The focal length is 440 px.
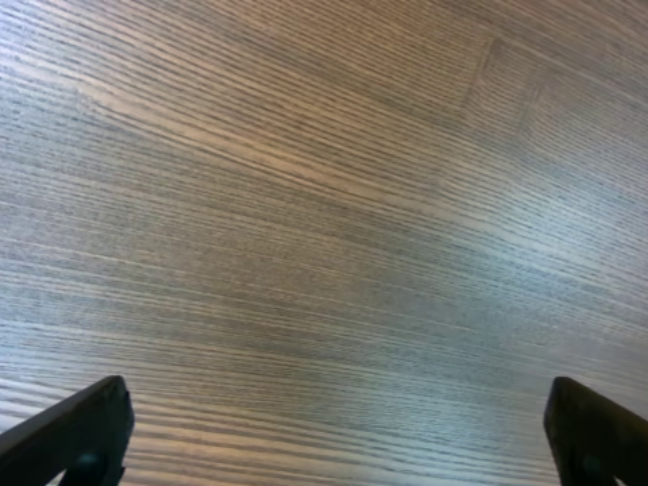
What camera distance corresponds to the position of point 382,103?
20.6 centimetres

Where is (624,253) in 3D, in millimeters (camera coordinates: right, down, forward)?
(189, 6, 265)

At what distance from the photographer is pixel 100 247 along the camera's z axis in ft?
0.632

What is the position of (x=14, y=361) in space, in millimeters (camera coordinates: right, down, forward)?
(-136, 52, 196)

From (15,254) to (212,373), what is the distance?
0.328 feet

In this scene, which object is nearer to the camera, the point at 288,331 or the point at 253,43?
the point at 253,43

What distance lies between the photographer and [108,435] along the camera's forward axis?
88 millimetres

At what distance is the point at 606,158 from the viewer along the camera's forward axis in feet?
0.803

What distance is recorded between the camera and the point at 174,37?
18.0cm

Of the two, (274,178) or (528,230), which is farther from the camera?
(528,230)

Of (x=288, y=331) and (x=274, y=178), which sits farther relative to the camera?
(x=288, y=331)

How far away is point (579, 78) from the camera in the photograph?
22.8cm

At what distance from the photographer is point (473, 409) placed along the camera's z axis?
0.266m

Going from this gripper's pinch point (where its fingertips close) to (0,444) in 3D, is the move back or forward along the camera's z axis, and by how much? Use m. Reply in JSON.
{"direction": "back", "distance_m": 0.029}

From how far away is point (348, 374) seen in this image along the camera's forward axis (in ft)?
0.782

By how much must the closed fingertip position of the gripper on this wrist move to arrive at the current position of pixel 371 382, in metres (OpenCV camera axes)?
(0.024, 0.044, 0.148)

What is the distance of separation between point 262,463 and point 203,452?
3.3cm

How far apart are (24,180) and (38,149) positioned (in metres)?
0.014

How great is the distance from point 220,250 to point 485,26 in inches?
6.56

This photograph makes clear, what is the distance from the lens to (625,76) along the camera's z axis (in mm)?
235

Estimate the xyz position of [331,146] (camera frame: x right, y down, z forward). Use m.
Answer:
(0.004, -0.045, 0.206)

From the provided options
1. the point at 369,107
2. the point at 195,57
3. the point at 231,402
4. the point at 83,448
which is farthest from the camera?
the point at 231,402

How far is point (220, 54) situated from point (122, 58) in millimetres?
38

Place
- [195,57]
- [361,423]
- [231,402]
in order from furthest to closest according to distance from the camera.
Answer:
[361,423]
[231,402]
[195,57]

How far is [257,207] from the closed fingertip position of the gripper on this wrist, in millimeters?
125

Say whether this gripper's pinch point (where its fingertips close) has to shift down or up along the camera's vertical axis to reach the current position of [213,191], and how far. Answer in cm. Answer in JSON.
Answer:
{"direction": "up", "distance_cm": 5.7}
